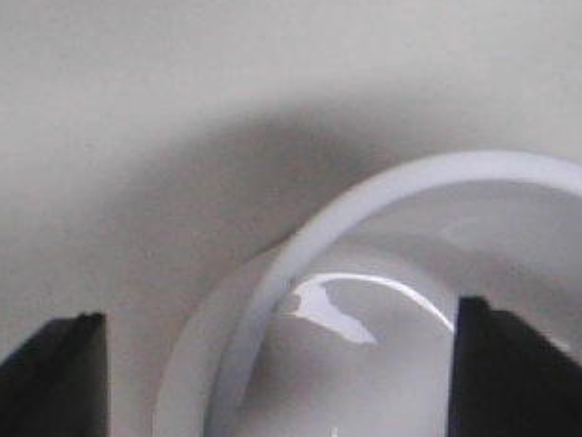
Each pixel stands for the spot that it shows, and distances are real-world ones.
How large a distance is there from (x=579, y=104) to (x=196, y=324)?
0.384ft

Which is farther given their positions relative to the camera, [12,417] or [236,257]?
[236,257]

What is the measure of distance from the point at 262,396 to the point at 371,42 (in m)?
0.091

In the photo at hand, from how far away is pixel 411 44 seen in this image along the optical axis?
0.234 m

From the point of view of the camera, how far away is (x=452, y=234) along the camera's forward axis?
189mm

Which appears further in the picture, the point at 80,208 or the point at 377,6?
the point at 377,6

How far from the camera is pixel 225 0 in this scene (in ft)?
0.728

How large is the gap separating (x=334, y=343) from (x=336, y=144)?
0.048 m

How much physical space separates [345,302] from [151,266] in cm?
4.7

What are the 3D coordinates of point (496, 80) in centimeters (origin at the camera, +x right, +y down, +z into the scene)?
(5.3, -3.6, 23.9)

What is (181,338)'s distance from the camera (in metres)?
0.210

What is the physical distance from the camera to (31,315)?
202mm

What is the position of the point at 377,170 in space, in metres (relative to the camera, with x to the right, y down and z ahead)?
(0.021, -0.012, 0.227)

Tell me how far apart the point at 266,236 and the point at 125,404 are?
1.93 inches

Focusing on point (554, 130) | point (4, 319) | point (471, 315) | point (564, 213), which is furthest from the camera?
point (554, 130)

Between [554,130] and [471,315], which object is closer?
[471,315]

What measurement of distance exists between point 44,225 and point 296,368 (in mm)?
66

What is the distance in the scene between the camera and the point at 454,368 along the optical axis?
12.3 centimetres

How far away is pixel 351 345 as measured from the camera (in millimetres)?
221

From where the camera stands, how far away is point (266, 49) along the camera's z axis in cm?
22.3

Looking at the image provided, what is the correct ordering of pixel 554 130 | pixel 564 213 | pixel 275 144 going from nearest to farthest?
1. pixel 564 213
2. pixel 275 144
3. pixel 554 130

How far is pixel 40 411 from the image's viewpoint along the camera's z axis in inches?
3.78

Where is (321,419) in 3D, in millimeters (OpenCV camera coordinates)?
(7, 46, 217)
